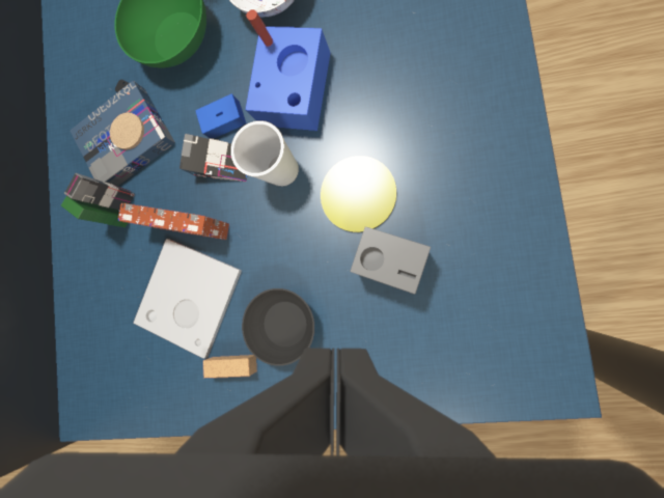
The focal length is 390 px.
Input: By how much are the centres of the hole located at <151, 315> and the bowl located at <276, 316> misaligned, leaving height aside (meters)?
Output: approx. 0.20 m
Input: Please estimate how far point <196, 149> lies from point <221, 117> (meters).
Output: approx. 0.06 m
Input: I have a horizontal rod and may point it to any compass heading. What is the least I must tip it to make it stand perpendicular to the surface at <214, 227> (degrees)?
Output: approx. 0°
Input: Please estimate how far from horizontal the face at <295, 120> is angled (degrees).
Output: approx. 90°
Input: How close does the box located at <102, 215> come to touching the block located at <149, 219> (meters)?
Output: approx. 0.04 m
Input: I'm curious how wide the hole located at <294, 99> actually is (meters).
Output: approx. 0.02 m
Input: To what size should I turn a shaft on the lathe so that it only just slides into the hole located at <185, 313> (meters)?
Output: approx. 0.04 m
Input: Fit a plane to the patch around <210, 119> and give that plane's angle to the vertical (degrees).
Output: approx. 90°
